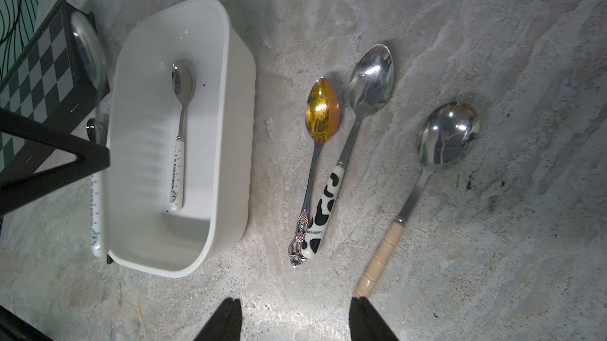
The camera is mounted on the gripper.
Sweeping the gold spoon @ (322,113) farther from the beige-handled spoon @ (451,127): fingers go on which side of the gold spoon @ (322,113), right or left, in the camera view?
right

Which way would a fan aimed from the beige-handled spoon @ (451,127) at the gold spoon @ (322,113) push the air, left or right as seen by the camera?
left

